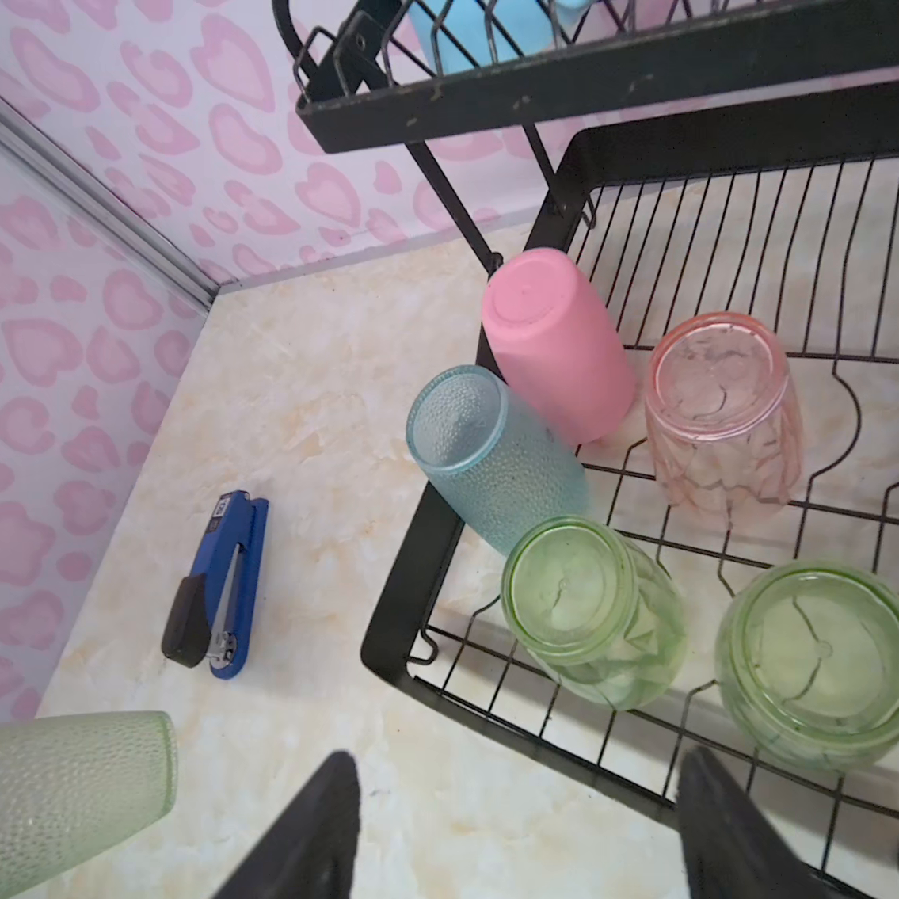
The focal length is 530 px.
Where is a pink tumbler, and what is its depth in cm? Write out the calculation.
Pixel: (558, 345)
Opposite edges: (513, 257), (599, 439)
Apparent size = sqrt((599 - 513)^2 + (439 - 257)^2) = 201 px
Actual size: about 11.7 cm
Depth = focal length * actual size / apparent size = 530 * 11.7 / 201 = 30.9 cm
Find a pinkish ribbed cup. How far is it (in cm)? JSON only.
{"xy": [723, 413], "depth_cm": 23.7}
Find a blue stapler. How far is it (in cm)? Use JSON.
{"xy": [222, 588], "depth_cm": 44.9}
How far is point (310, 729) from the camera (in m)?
0.397
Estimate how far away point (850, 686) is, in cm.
18.1
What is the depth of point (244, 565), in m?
0.479
